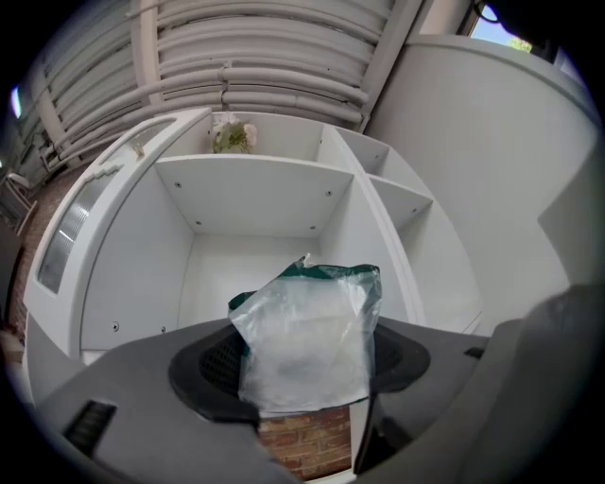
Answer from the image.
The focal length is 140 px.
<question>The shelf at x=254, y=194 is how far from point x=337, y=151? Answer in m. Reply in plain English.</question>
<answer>The distance of point x=337, y=151 from the shelf at x=254, y=194 is about 0.255 metres.</answer>
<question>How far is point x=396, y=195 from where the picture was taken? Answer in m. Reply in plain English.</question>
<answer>In camera coordinates, point x=396, y=195 has a depth of 0.352 metres.</answer>
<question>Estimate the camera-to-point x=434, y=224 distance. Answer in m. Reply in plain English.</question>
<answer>Point x=434, y=224 sits 0.347 metres from the camera.</answer>
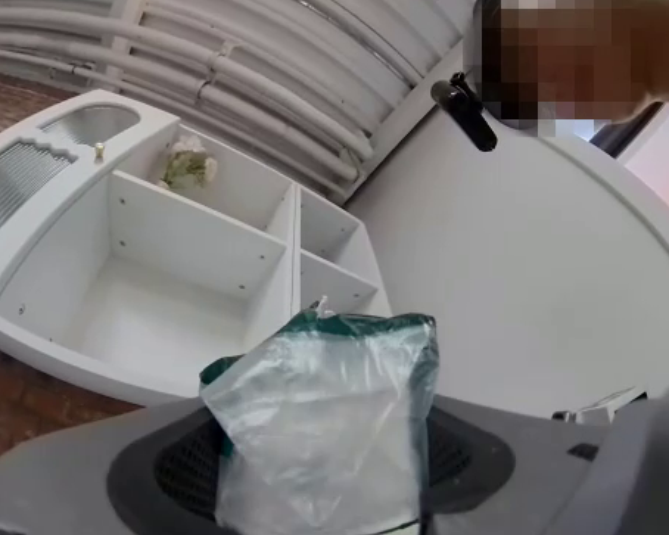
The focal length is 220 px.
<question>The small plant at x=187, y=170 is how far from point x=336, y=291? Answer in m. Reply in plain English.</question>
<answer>The distance of point x=336, y=291 from the small plant at x=187, y=170 is about 0.560 metres.</answer>
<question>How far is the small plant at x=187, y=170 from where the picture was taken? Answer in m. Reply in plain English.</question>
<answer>In camera coordinates, the small plant at x=187, y=170 has a depth of 0.536 metres.</answer>
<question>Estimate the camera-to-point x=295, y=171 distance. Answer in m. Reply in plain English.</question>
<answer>Point x=295, y=171 sits 1.408 metres from the camera.</answer>
